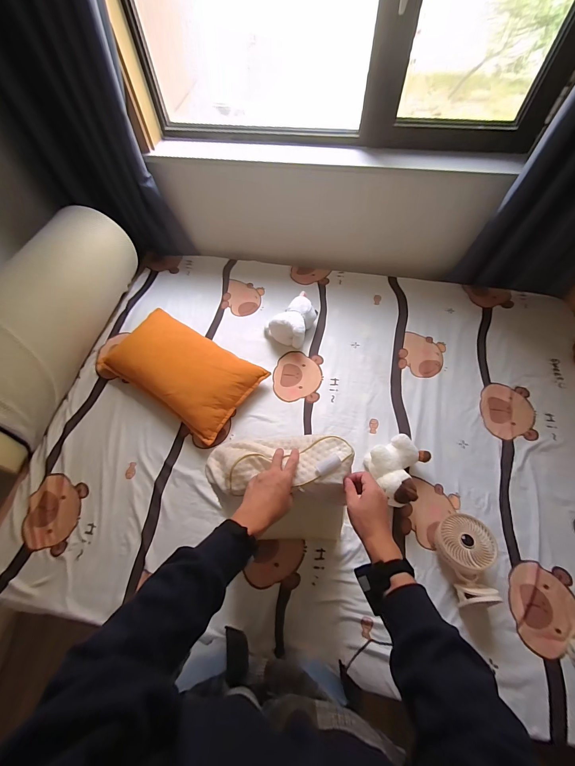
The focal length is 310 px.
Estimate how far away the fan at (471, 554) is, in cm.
86.8
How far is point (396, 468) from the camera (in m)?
0.933
